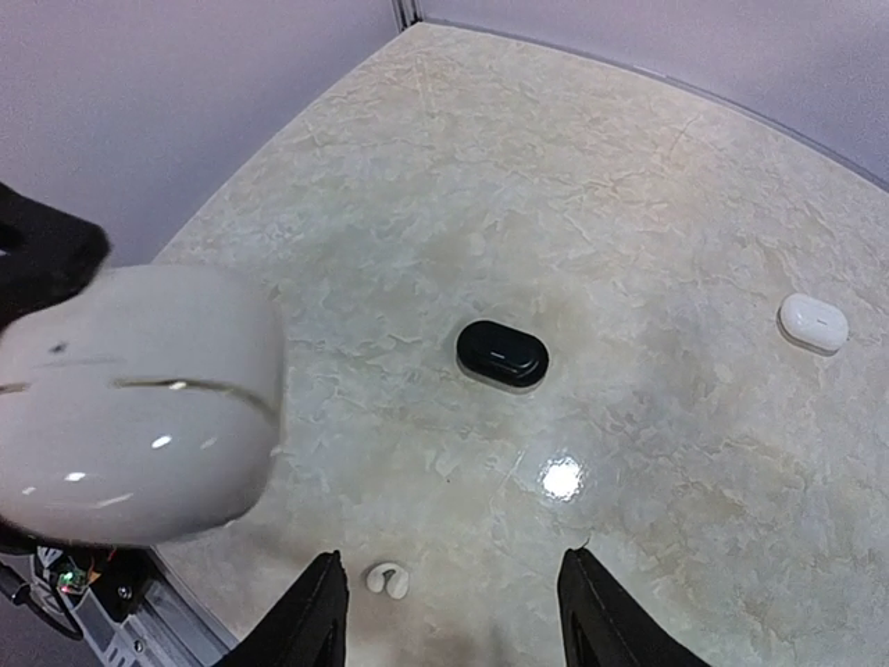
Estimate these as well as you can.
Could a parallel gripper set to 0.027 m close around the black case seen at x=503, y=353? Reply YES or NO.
NO
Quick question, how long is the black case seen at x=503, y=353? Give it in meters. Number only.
0.068
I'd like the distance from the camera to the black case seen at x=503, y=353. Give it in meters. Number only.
0.326
